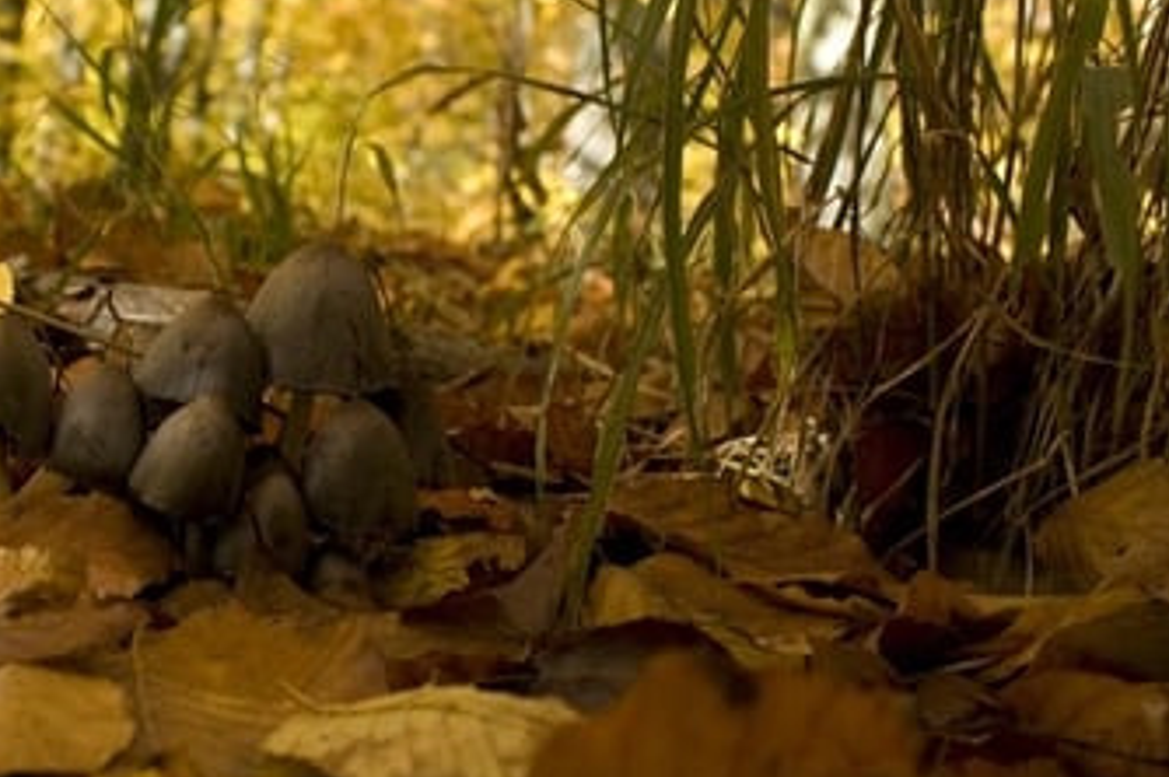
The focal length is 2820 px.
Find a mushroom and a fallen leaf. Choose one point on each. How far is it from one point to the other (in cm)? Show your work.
Mushroom: pixel (320, 334), depth ≈ 75.6 cm
Fallen leaf: pixel (747, 537), depth ≈ 79.7 cm
Difference across the image ≈ 13.0 cm
Depth difference = 79.7 - 75.6 = 4.1 cm
Distance = √(difference across the image² + depth difference²) = √(13.0² + 4.1²) = 13.6 cm
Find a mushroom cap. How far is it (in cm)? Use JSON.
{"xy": [358, 481], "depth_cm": 75.0}
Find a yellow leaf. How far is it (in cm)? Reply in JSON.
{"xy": [33, 722], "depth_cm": 61.4}
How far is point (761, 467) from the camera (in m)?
0.872
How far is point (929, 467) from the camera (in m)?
0.842
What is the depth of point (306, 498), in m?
0.758
